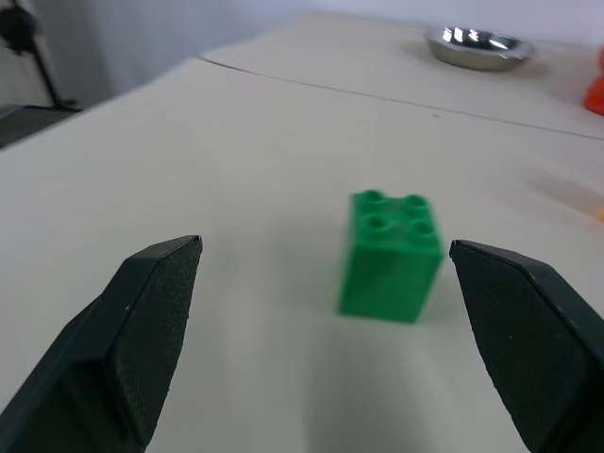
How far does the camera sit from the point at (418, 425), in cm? Roughly 11.1 centimetres
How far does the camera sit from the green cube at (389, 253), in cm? Roughly 12.7 centimetres
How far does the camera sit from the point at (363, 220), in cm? Roughly 13.5 centimetres
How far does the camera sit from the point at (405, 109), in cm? Roughly 31.8 centimetres
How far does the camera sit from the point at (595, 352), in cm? Roughly 5.7 centimetres
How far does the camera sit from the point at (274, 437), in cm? Roughly 10.5 centimetres
